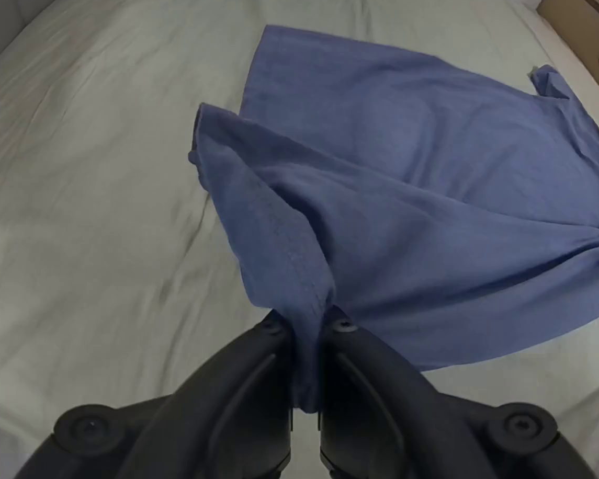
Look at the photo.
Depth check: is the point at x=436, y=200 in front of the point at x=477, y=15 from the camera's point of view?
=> Yes
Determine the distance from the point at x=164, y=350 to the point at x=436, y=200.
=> 8.5 inches
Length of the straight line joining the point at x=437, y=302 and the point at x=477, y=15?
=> 26.0 inches
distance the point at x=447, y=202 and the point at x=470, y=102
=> 6.5 inches
